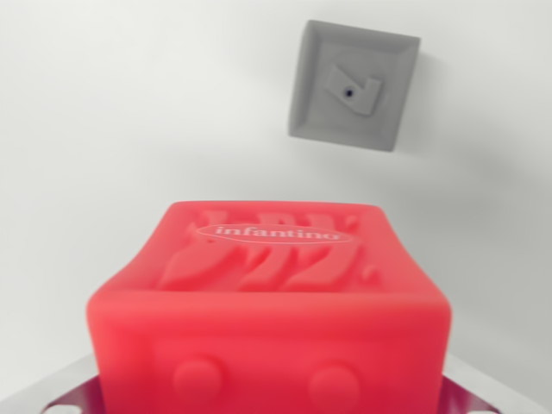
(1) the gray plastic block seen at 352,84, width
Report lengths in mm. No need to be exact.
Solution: Best guess: 54 mm.
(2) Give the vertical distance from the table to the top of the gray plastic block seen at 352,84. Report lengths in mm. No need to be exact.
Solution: It reaches 50 mm.
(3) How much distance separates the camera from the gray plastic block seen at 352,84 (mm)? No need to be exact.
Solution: Estimated at 214 mm.
